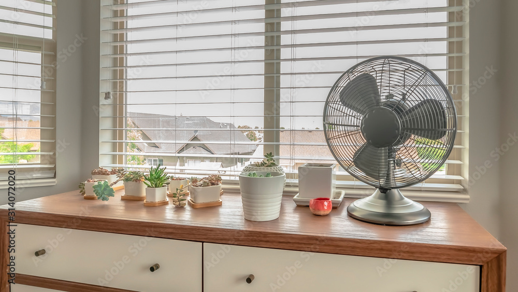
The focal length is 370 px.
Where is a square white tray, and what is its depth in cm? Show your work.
Pixel: (333, 199)
Endpoints: (293, 201), (343, 197)
Size in the image = sqrt((343 - 293)^2 + (201 - 197)^2) = 50 px
True size: about 14.7 cm
Depth = focal length * true size / size in the image = 370 * 14.7 / 50 = 108.8 cm
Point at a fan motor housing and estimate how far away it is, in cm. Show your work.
Pixel: (380, 127)
Endpoints: (363, 117), (399, 137)
Size in the image = sqrt((399 - 363)^2 + (137 - 117)^2) = 41 px
True size: about 9.9 cm
Depth = focal length * true size / size in the image = 370 * 9.9 / 41 = 89.3 cm
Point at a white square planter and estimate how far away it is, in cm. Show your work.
Pixel: (316, 180)
Endpoints: (298, 187), (335, 174)
Size in the image = sqrt((335 - 298)^2 + (187 - 174)^2) = 39 px
True size: about 11.8 cm
Depth = focal length * true size / size in the image = 370 * 11.8 / 39 = 111.9 cm
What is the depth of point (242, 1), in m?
1.350
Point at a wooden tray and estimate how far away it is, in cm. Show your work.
Pixel: (203, 204)
Endpoints: (187, 203), (222, 203)
Size in the image = 222 - 187 = 35 px
True size: about 10.5 cm
Depth = focal length * true size / size in the image = 370 * 10.5 / 35 = 111.0 cm
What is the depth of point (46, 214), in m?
1.001
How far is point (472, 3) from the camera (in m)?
1.132
